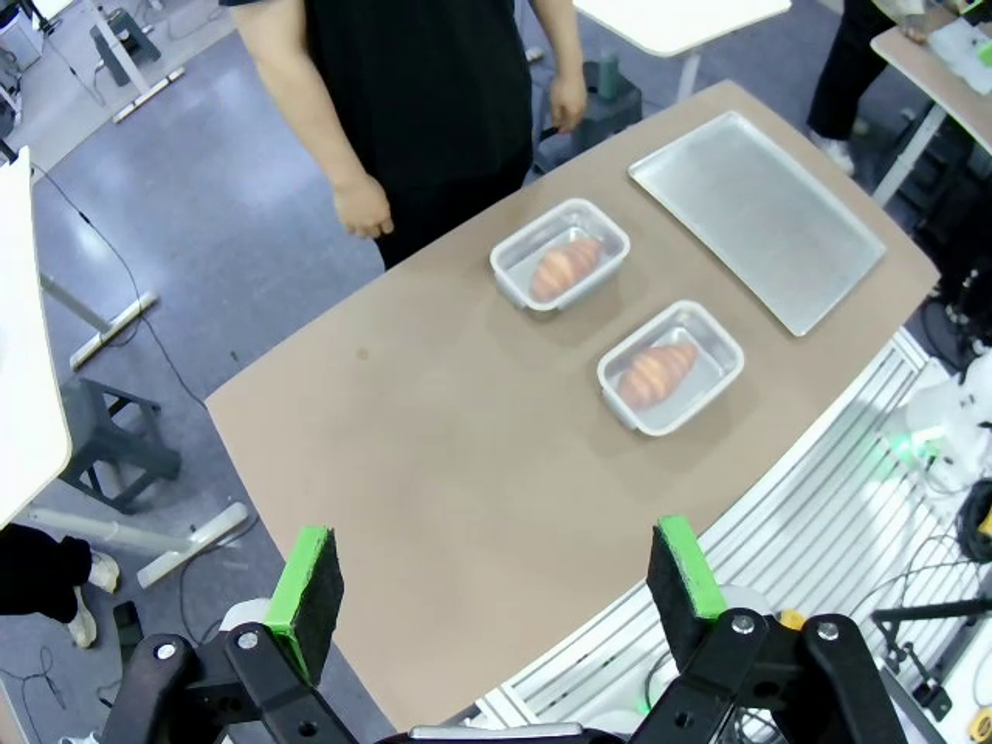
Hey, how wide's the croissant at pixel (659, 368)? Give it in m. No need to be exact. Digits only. 0.07
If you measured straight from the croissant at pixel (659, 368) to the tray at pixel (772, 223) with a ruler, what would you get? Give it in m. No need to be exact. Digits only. 0.38
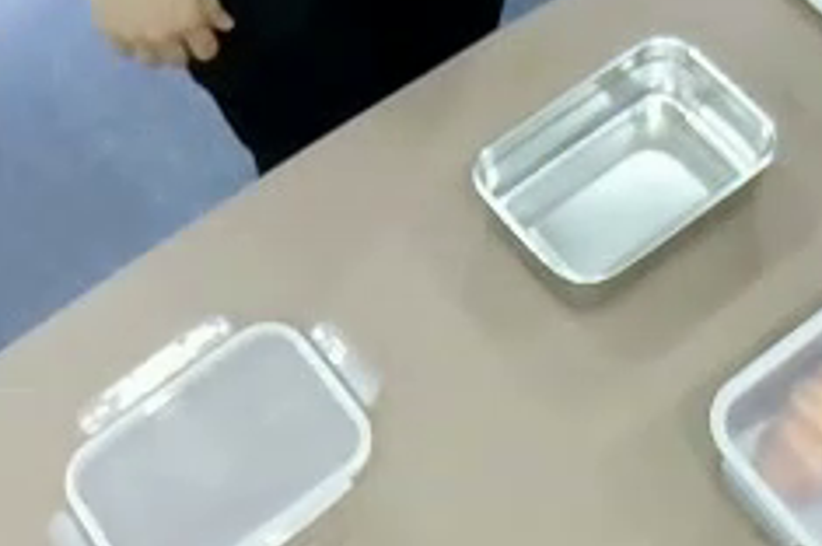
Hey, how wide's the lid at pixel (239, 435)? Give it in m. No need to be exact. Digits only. 0.20
